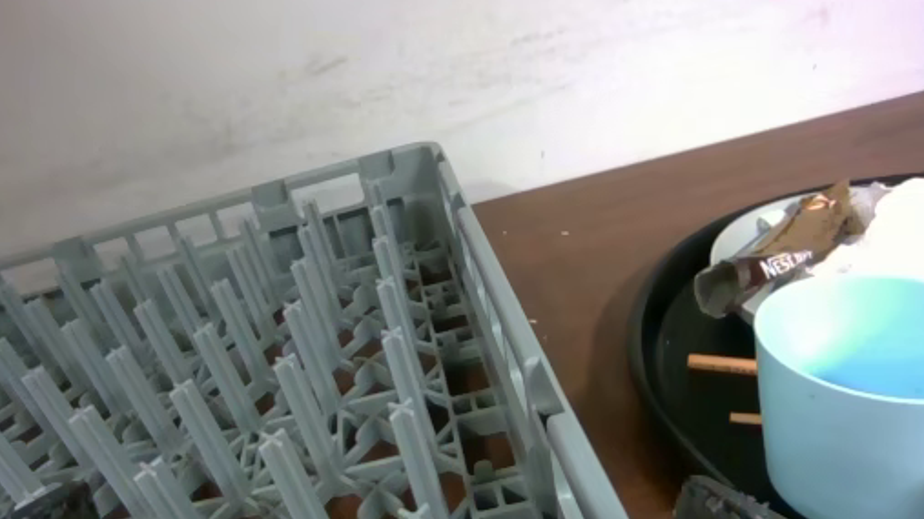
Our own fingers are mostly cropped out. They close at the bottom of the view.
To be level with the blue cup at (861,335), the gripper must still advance 13.7 cm.
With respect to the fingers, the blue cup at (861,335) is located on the right.
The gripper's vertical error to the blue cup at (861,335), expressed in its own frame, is 4.5 cm down.
